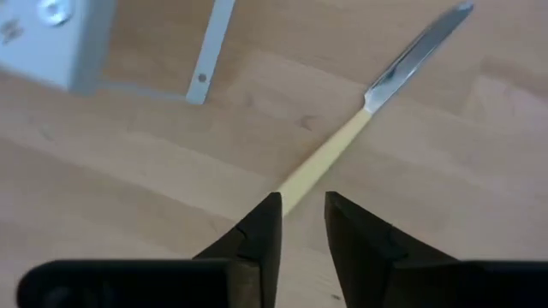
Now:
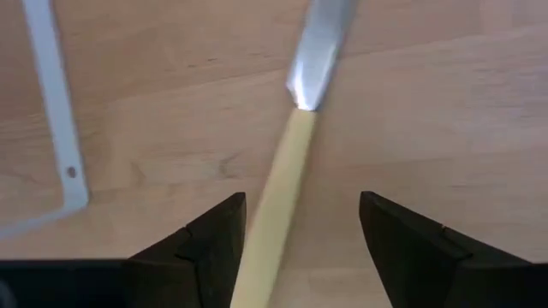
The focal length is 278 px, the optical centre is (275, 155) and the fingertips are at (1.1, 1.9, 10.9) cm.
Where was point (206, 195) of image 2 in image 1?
[286, 131]
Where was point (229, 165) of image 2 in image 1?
[308, 121]
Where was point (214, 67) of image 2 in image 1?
[330, 64]
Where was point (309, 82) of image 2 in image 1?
[376, 99]
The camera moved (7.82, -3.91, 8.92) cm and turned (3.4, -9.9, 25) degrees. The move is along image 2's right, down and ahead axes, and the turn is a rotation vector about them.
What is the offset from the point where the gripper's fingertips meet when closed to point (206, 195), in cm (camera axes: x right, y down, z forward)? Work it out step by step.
Match in image 1: (286, 131)
Lens distortion: small
Without the rotation = (286, 131) rotated by (-3.4, 9.9, -25) degrees = (325, 134)
Shift in x = 325 - 206 = 119 px
Pixels from centre = 325 - 275 = 50 px
Depth = (focal length * move right - pixels from centre * move ahead) / shift = (278 * 7.82 - 50 * 8.92) / 119 = (2173.96 - 446) / 119 = 1727.96 / 119 = 14.5 cm
Right of the camera = (x - centre x) * depth / focal length = (206 - 275) * 14.5 / 278 = -3.6 cm
Down from the camera = (y - centre y) * depth / focal length = (195 - 155) * 14.5 / 278 = 2.1 cm
Offset = (right, down, depth) - fingertips = (-3.6, 2.1, 14.5) - (1.1, 1.9, 10.9) = (-4.7, 0.2, 3.6) cm
Between the fingers? no
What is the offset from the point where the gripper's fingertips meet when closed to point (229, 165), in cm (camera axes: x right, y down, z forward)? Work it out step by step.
Match in image 1: (308, 121)
Lens distortion: small
Without the rotation = (308, 121) rotated by (-3.4, 9.9, -25) degrees = (342, 115)
Shift in x = 342 - 229 = 113 px
Pixels from centre = 342 - 275 = 67 px
Depth = (focal length * move right - pixels from centre * move ahead) / shift = (278 * 7.82 - 67 * 8.92) / 113 = (2173.96 - 597.64) / 113 = 1576.32 / 113 = 13.9 cm
Right of the camera = (x - centre x) * depth / focal length = (229 - 275) * 13.9 / 278 = -2.3 cm
Down from the camera = (y - centre y) * depth / focal length = (165 - 155) * 13.9 / 278 = 0.5 cm
Offset = (right, down, depth) - fingertips = (-2.3, 0.5, 13.9) - (1.1, 1.9, 10.9) = (-3.4, -1.4, 3.0) cm
Between the fingers? no
